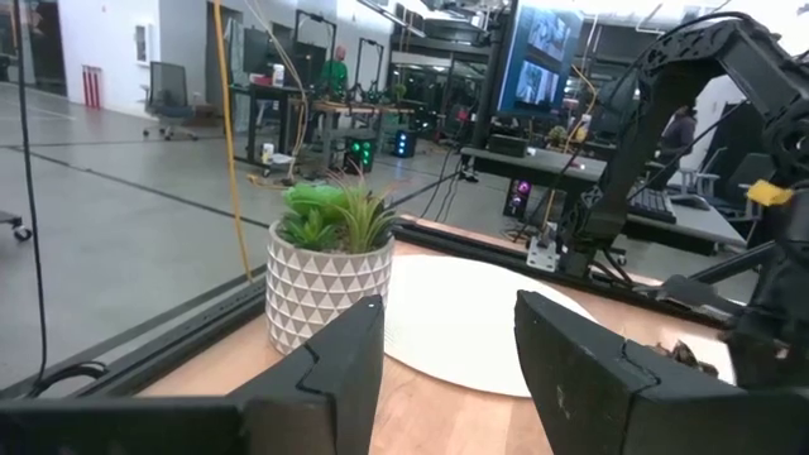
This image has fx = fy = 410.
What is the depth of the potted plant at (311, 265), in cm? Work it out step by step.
Actual size ≈ 12.0 cm
Edge pixels: (268, 264), (390, 268)
Size in the image = √((390 - 268)² + (268 - 264)²) = 122 px
Depth = focal length × actual size / size in the image = 410 × 12.0 / 122 = 40.3 cm
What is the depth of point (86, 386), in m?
0.33
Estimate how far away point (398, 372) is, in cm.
43.3
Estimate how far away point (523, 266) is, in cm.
74.9
